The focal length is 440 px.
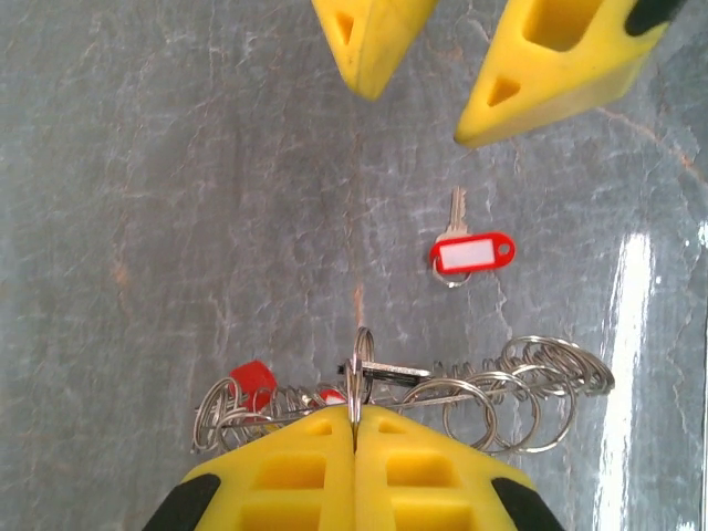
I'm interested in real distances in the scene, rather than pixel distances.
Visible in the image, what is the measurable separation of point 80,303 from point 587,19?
1.074ft

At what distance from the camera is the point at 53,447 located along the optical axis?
27.1 centimetres

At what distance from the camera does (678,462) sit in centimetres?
21.5

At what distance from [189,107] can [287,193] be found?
0.383ft

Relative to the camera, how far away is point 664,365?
230mm

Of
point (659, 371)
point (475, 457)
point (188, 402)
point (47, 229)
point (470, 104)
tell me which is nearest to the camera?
point (475, 457)

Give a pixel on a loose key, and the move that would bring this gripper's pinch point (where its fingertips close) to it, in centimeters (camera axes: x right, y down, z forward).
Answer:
[472, 252], offset (7.1, -4.3, 15.9)

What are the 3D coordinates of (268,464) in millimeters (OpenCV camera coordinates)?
(-13, 32, 71)

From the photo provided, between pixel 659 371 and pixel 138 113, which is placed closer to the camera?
pixel 659 371

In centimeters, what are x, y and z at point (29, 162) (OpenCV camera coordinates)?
(-25.9, -8.5, 34.9)

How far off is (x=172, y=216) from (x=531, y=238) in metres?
0.242

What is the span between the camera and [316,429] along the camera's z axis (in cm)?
8.1

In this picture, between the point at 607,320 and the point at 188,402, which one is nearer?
the point at 607,320

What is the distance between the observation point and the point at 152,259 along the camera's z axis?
0.302 meters

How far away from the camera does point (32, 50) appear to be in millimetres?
391

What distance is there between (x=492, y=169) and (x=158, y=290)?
0.773 feet

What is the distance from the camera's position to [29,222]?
12.98 inches

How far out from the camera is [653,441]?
220 mm
